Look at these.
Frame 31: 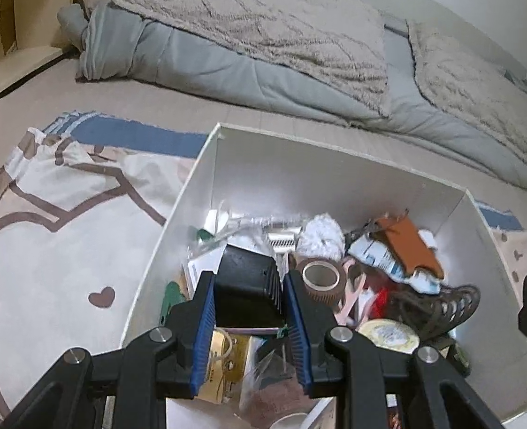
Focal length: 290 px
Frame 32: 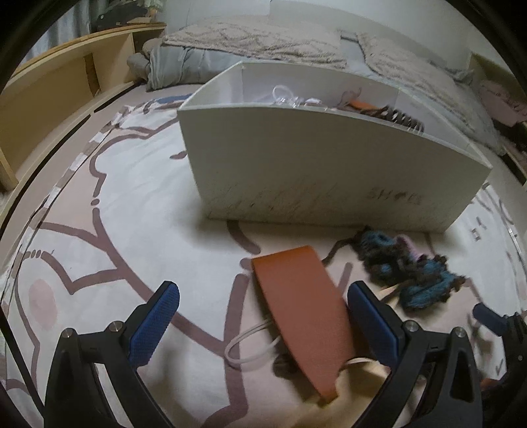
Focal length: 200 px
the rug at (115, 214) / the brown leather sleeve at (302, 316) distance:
208mm.
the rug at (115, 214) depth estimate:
181mm.
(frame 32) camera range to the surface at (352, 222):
181mm.
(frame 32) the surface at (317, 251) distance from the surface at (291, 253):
43mm.
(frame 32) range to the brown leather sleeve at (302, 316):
107mm.
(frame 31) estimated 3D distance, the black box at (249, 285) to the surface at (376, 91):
623mm.
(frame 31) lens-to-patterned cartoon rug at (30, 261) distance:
213mm.
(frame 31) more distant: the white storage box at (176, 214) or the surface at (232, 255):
The white storage box at (176, 214).
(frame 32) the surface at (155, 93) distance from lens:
480mm.
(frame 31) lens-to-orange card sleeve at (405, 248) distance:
260mm.
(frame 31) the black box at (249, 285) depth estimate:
104mm.
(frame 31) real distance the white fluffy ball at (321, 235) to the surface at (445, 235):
185mm.
